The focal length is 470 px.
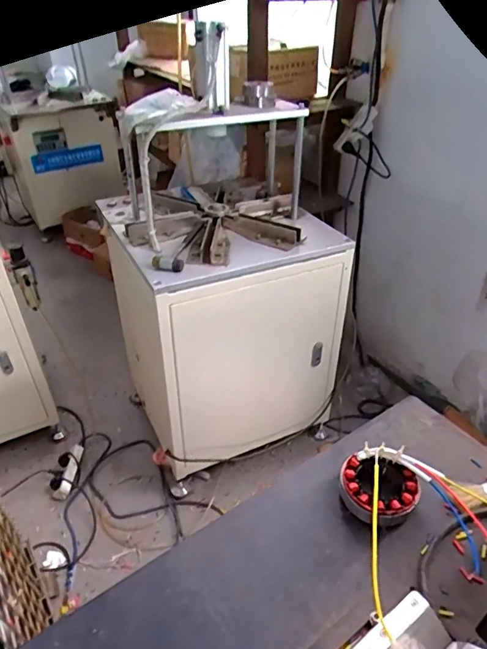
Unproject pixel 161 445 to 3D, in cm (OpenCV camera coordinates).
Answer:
(-27.9, 41.3, 161.8)

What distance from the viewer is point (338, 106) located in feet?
4.879

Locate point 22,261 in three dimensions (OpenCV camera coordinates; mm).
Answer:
(-628, -180, 1346)

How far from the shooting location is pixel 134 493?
4.820 ft

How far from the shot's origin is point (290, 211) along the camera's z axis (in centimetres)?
134.7

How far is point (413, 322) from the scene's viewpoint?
180.1 cm

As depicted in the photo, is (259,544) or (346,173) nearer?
(259,544)

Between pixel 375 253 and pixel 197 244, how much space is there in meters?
0.941

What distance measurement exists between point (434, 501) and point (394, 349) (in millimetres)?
1393

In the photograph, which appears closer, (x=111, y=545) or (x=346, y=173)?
(x=111, y=545)

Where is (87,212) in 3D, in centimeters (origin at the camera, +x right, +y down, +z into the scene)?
(-82.0, -58.8, 249.0)

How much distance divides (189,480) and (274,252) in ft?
2.439

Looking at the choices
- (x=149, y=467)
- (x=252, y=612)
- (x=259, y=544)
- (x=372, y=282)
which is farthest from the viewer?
(x=372, y=282)

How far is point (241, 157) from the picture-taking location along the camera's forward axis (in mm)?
1599

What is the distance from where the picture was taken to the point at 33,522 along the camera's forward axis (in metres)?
1.386

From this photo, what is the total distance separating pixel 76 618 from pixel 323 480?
0.986 feet

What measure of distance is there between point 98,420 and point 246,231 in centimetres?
85.4

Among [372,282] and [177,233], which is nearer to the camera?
[177,233]

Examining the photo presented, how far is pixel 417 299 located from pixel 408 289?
2.68 inches

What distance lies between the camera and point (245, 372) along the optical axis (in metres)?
1.291

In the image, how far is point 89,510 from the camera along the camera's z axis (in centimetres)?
146.1

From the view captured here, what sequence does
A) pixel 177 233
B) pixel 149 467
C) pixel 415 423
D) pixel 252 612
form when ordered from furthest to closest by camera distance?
pixel 149 467 > pixel 177 233 > pixel 415 423 > pixel 252 612

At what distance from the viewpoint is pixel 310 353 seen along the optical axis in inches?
52.89
